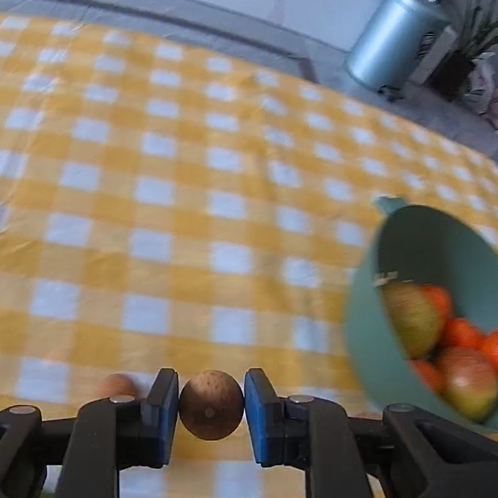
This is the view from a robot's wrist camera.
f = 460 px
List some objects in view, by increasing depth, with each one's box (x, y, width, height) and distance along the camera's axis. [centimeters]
1. orange fruit: [410, 359, 34, 36], 30.9 cm
2. orange fruit: [440, 317, 44, 32], 36.1 cm
3. orange fruit: [421, 284, 32, 38], 36.4 cm

